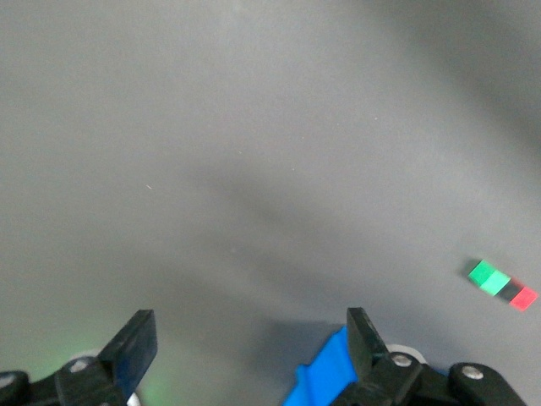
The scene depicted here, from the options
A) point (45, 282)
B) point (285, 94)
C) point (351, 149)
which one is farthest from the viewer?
point (45, 282)

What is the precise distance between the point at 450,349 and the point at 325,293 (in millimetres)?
289

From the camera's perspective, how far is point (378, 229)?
520 mm

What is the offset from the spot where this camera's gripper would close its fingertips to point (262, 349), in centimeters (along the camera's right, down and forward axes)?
(-0.9, 20.0, 43.5)

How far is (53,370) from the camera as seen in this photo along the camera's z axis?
0.59m

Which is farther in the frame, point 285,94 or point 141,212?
point 141,212

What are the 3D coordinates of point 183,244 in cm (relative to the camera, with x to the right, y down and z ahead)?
(-14.1, 5.8, 51.2)

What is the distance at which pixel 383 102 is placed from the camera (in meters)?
0.45

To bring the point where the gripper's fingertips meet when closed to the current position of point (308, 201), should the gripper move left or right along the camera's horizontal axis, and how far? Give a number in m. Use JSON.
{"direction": "right", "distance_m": 0.065}

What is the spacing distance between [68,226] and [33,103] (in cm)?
17.7

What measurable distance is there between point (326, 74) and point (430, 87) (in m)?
0.14

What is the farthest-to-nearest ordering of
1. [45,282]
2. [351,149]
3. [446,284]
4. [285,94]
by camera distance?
[446,284], [45,282], [351,149], [285,94]

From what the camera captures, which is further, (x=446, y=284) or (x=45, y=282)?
(x=446, y=284)

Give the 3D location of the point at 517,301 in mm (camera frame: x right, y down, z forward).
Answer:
(424, 165, 563)

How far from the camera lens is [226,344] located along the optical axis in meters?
0.59

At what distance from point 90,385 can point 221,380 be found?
59.8cm

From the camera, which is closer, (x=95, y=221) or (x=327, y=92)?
(x=327, y=92)

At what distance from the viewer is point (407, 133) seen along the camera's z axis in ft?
1.53

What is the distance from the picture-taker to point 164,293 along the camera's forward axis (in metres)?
0.54

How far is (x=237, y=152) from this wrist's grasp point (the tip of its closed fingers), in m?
0.33

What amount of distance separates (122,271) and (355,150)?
40.8 centimetres

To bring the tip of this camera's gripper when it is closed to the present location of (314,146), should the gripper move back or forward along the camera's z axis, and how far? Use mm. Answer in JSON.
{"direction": "forward", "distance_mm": 302}

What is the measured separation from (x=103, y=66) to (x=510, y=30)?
526 millimetres

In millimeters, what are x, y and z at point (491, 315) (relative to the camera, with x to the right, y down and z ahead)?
(404, 202, 600)

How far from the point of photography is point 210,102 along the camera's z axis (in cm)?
43.6

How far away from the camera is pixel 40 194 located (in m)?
0.47

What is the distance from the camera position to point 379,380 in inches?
3.75
